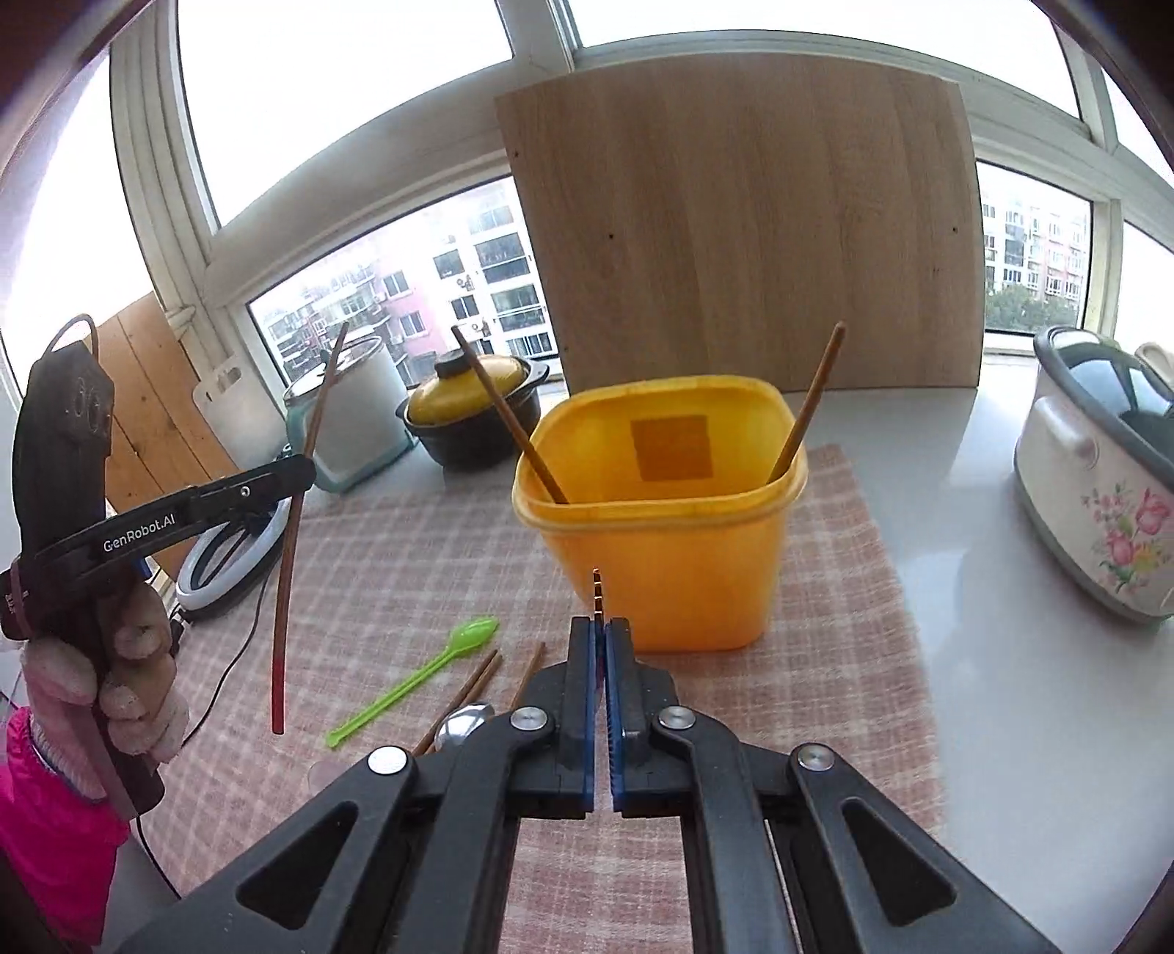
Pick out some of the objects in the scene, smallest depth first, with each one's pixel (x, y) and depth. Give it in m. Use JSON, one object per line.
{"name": "metal spoon", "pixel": [464, 721], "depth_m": 0.273}
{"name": "yellow plastic bin", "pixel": [664, 481], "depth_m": 0.310}
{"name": "green plastic spoon", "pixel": [464, 639], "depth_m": 0.330}
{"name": "wooden board", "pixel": [699, 213], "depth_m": 0.389}
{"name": "checkered tablecloth", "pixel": [381, 583], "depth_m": 0.405}
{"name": "white rice cooker", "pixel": [361, 433], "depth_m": 0.537}
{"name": "white cutting board", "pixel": [233, 400], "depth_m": 0.622}

